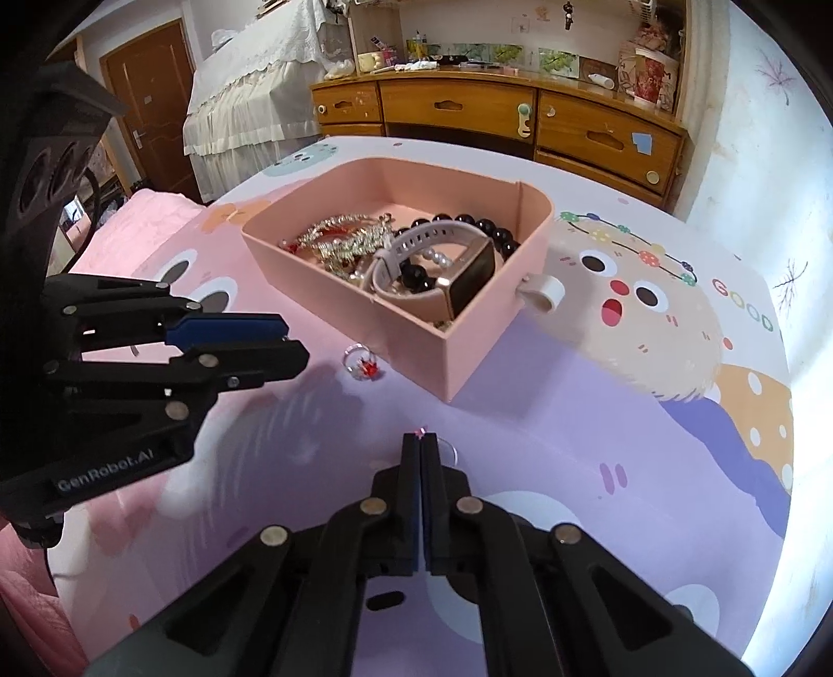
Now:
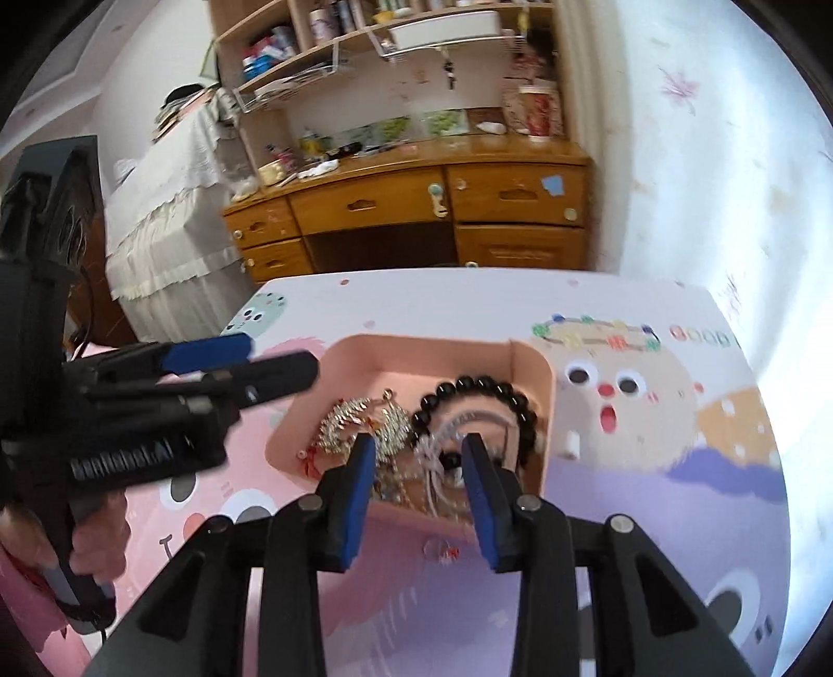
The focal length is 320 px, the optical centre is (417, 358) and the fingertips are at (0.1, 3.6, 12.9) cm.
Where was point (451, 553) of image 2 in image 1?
[369, 373]
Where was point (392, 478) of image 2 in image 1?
[348, 275]
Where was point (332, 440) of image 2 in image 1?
[312, 237]
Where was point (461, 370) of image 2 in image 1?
[466, 211]
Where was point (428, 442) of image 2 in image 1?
[391, 239]
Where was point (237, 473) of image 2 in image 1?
[221, 263]
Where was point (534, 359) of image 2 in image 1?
[540, 204]
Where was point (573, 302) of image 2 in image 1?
[616, 213]
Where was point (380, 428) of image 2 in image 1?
[358, 233]
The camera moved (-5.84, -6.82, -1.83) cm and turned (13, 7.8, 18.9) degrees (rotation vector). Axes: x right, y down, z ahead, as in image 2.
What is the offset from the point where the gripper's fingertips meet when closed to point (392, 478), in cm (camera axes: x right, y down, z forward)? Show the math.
In image 1: (348, 275)
Lens distortion: small
Corrected for the turn = (348, 275) rotated by (-13, -7.8, -18.9) degrees = (292, 381)
Disparity in x = 292 - 392 = -100 px
Pixels from centre = 292 - 417 = -125 px
Depth = (focal length * move right - pixels from centre * move ahead) / disparity = (320 * (-5.84) - (-125) * (-1.83)) / (-100) = (-1868.8 - 228.75) / (-100) = -2097.55 / (-100) = 21.0 cm
Right of the camera: about -1.8 cm
Down from the camera: about 8.3 cm
From the fingertips = (right, down, depth) - fingertips = (-1.8, 8.3, 21.0) - (0.1, 3.6, 12.9) = (-1.9, 4.7, 8.1) cm
Would the fingertips close on that exact spot? no
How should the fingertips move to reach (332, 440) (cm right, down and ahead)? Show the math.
In image 1: (312, 237)
Lens distortion: too large to triangulate
Estimated depth: about 22.8 cm
Right of the camera: about -6.4 cm
Down from the camera: about 6.1 cm
From the fingertips = (right, down, depth) - fingertips = (-6.4, 6.1, 22.8) - (0.1, 3.6, 12.9) = (-6.5, 2.5, 9.9) cm
Would the fingertips close on that exact spot? no
